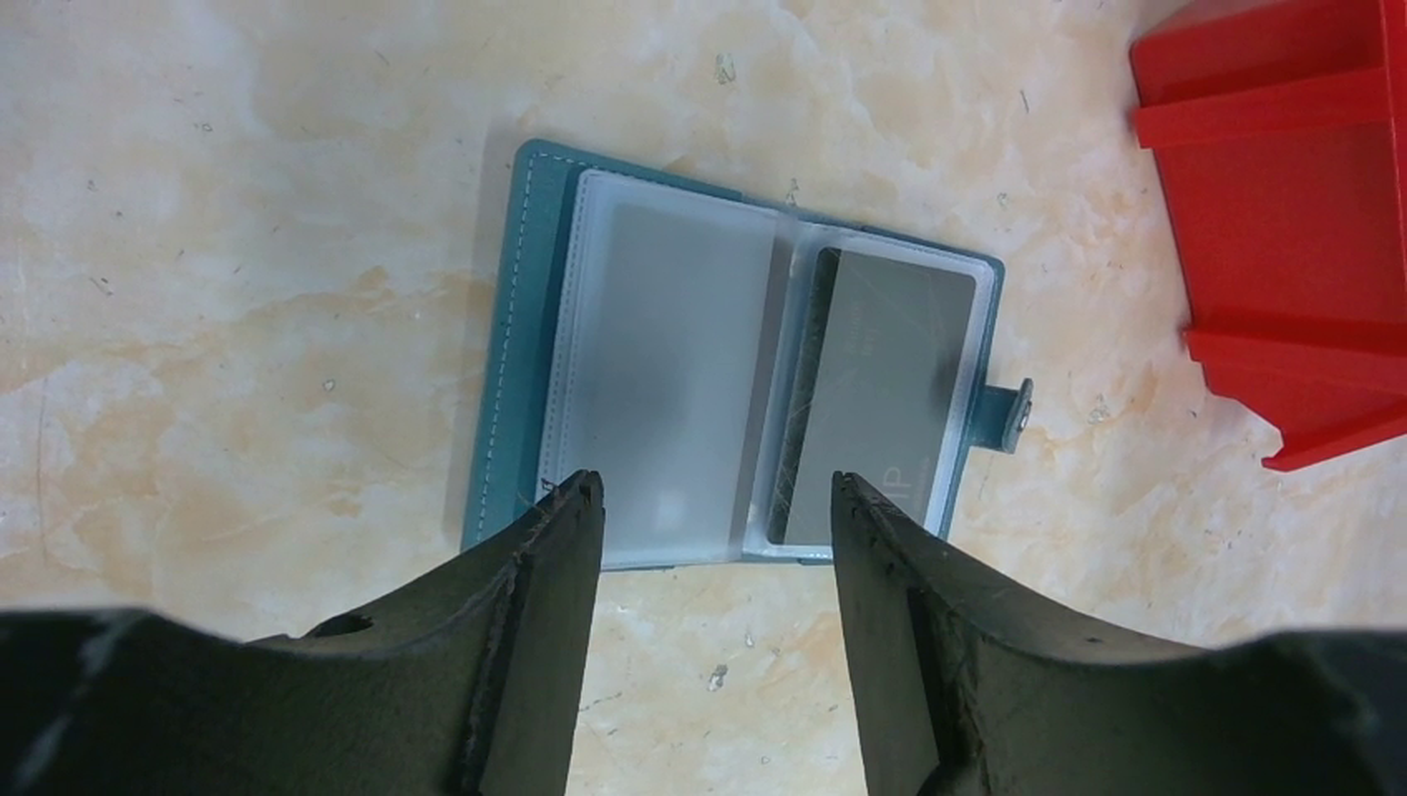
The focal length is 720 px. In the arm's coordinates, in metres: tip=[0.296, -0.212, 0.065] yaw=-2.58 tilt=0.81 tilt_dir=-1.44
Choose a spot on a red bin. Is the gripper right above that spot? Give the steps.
Red bin: pixel (1273, 75)
Where the gripper would land: (656, 454)
Gap right in the image ~ 0.174 m
Gap up in the image ~ 0.104 m
Image right, in the arm's axes = (cos(yaw), sin(yaw)) = (cos(-2.58), sin(-2.58)) = (-0.846, -0.533)
Image up, in the arm's axes = (-sin(yaw), cos(yaw)) = (0.533, -0.846)
Move = gap right * image right + gap up * image up = 0.174 * (-0.846, -0.533) + 0.104 * (0.533, -0.846) = (-0.092, -0.181) m
Target = tip + move = (0.296, -0.212) + (-0.092, -0.181) = (0.204, -0.393) m
Distance to move = sqrt((-0.092)**2 + (-0.181)**2) = 0.203 m
Lined up (within 0.02 m)? 0.203 >= 0.02, so no
